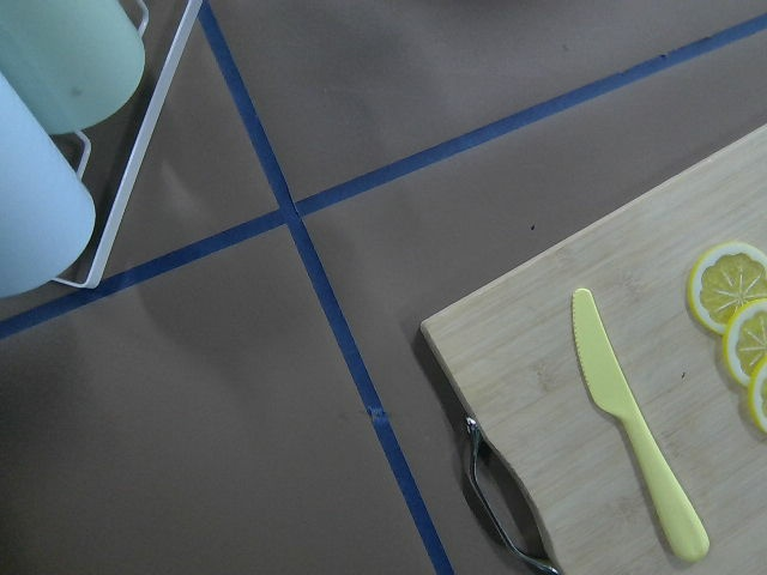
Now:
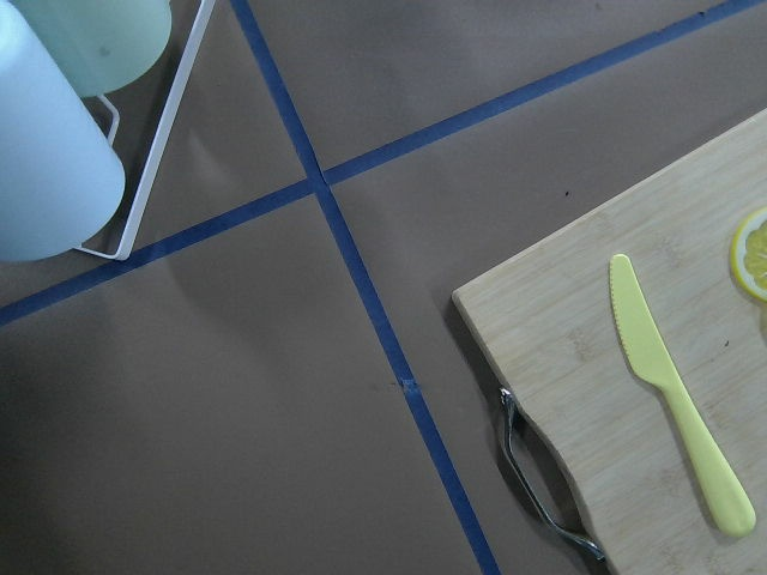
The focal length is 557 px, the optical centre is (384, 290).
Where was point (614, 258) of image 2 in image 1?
[576, 292]
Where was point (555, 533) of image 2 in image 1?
[518, 559]
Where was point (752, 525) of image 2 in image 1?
[705, 550]
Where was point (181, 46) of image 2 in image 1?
[155, 75]
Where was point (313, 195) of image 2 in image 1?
[285, 225]
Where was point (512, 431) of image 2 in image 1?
[477, 460]
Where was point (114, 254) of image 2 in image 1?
[83, 283]
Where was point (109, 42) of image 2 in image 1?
[81, 83]
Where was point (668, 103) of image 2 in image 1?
[630, 142]
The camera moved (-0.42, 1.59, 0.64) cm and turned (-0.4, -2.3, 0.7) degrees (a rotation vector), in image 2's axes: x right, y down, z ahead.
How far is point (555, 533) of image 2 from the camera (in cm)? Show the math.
In image 1: (518, 559)
Lens distortion: small
With the camera's turn undone = (518, 559) rotated by (0.4, 2.3, -0.7) degrees = (545, 555)
Shift in y = 555 - 533 = 22 px
Pixels from centre = 555 - 290 = 265 px
Depth = (focal length * move down - pixels from centre * move ahead) / shift = (557 * 1.59 - 265 * 0.64) / 22 = (885.63 - 169.6) / 22 = 716.03 / 22 = 32.5 cm
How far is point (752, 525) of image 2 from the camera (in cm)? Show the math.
In image 1: (705, 550)
Lens distortion: small
With the camera's turn undone = (705, 550) rotated by (0.4, 2.3, -0.7) degrees = (738, 547)
Shift in y = 547 - 525 = 22 px
Pixels from centre = 547 - 290 = 257 px
Depth = (focal length * move down - pixels from centre * move ahead) / shift = (557 * 1.59 - 257 * 0.64) / 22 = (885.63 - 164.48) / 22 = 721.15 / 22 = 32.8 cm
